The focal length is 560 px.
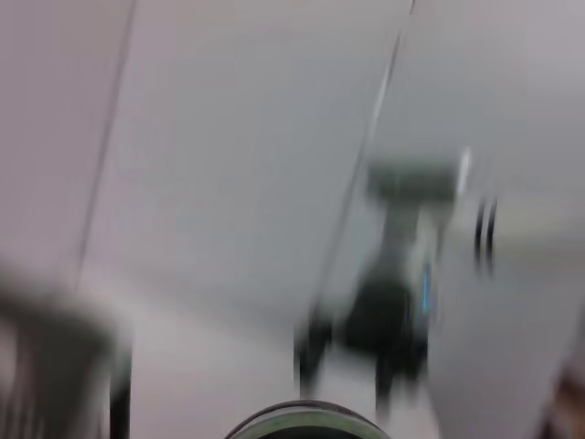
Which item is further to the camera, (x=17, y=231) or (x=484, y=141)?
(x=484, y=141)

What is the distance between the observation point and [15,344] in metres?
0.362

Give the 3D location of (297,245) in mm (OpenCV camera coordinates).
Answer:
(18, 37, 907)

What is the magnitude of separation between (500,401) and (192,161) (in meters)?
0.627

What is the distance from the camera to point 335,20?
0.819 m

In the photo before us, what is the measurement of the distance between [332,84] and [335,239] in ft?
0.802

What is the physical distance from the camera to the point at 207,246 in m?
0.902

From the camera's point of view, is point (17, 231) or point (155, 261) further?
point (155, 261)

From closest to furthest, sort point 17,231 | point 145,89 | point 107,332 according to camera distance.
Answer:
point 107,332 < point 17,231 < point 145,89

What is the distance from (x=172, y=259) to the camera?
0.907 meters

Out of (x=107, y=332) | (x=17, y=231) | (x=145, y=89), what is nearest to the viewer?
(x=107, y=332)

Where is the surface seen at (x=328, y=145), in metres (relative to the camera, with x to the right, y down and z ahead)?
(0.066, -0.120, 0.867)

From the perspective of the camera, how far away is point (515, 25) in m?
0.816

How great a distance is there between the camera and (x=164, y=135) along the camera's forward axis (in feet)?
2.797

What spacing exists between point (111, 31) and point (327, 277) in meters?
0.492

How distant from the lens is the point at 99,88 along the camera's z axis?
2.540ft

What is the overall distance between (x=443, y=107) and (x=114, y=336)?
662 mm

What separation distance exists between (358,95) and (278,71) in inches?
5.00

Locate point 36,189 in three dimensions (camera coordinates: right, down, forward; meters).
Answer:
(-0.316, -0.042, 0.709)

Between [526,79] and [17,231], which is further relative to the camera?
[526,79]

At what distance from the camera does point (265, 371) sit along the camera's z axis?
77.5 centimetres

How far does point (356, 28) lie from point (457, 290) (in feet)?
1.425

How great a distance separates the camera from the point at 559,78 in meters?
0.832
